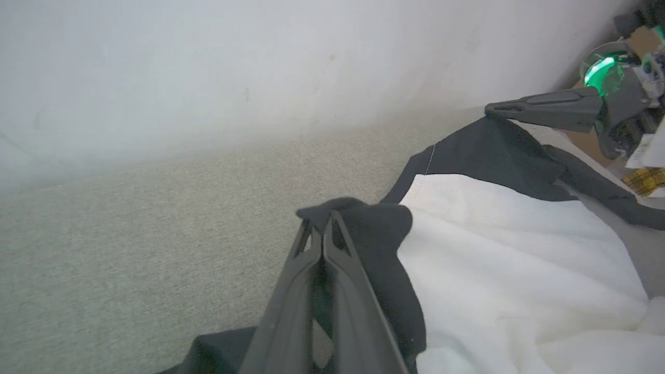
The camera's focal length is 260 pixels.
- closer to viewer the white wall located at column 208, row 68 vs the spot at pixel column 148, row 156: The white wall located at column 208, row 68.
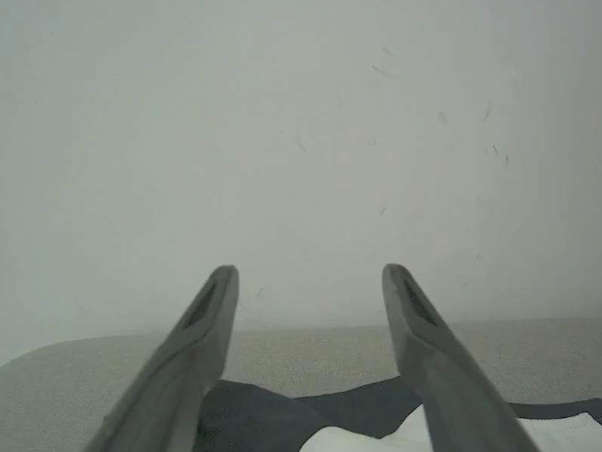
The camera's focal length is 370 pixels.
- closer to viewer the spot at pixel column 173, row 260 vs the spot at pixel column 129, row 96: The spot at pixel column 129, row 96.
